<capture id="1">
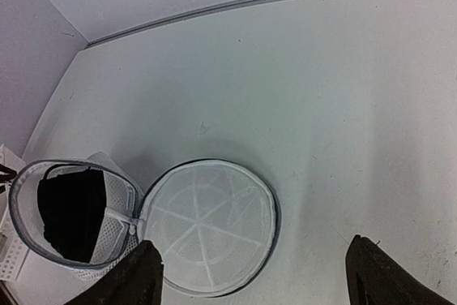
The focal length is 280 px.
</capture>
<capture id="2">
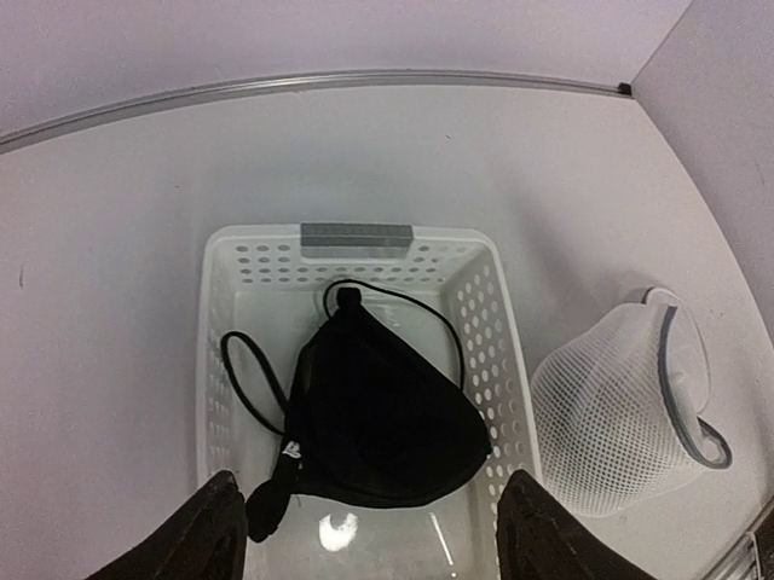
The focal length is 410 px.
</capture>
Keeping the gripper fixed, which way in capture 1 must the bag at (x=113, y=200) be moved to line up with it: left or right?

right

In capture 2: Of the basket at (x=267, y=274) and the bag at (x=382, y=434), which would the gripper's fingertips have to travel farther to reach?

the basket

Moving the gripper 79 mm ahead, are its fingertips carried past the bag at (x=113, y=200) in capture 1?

no

